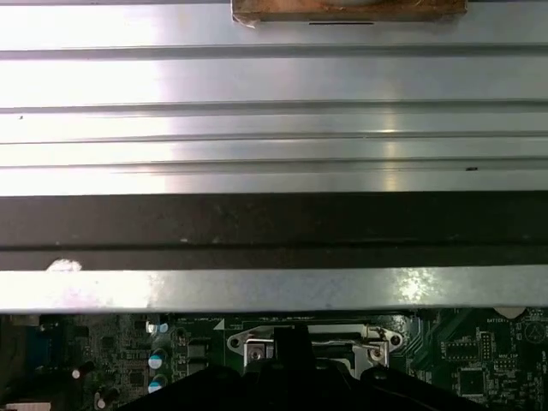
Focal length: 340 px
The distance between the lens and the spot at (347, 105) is 237 mm.
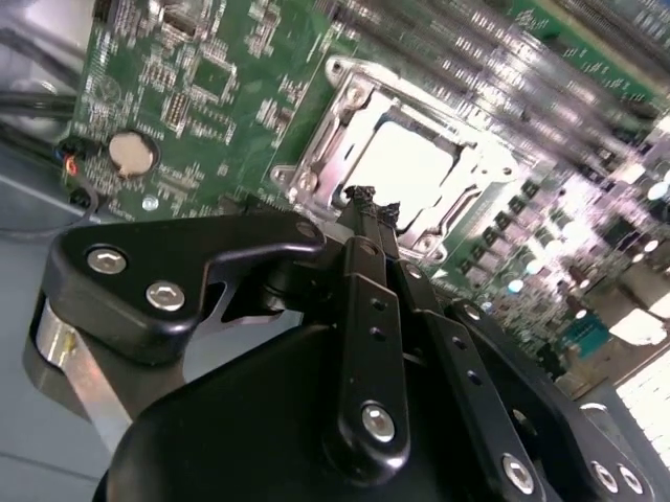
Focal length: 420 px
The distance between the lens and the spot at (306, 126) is 190 mm.
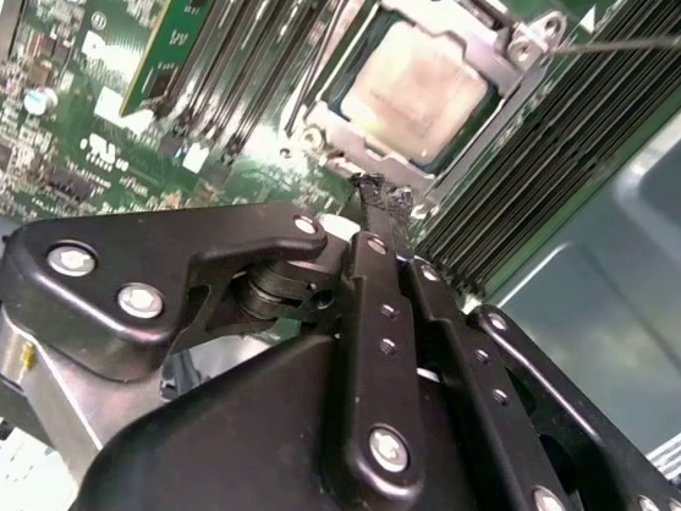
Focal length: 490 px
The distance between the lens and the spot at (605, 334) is 170 mm.
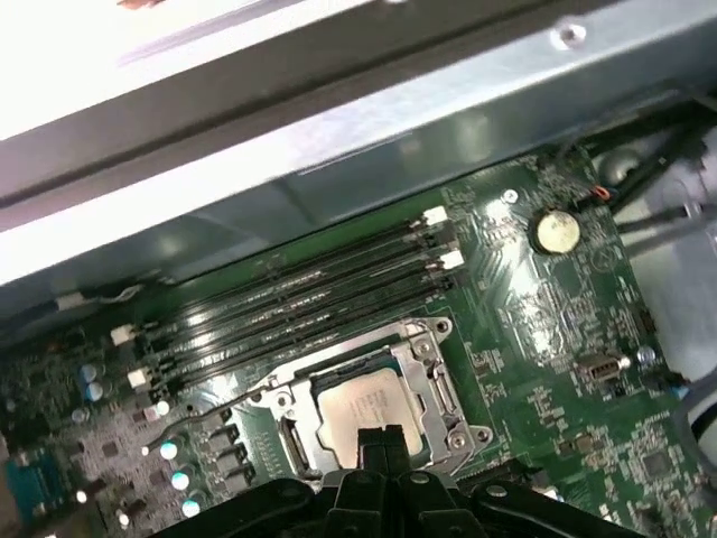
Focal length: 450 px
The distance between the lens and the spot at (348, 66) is 61 mm.
